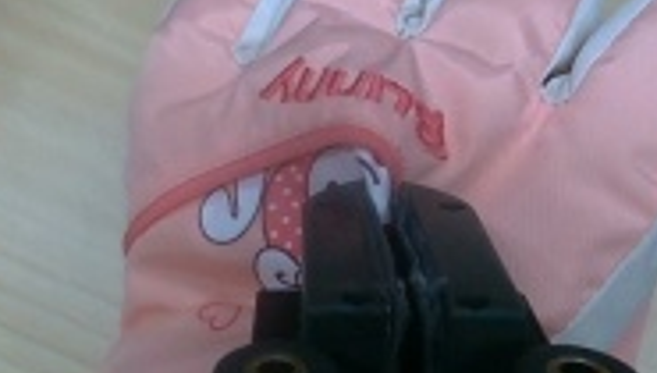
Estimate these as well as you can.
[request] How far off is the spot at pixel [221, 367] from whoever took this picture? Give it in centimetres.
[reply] 7.1
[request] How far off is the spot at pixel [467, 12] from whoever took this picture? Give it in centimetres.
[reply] 14.7
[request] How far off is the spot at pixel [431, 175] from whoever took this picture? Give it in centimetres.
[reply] 13.3
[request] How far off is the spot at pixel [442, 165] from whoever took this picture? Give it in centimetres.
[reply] 13.3
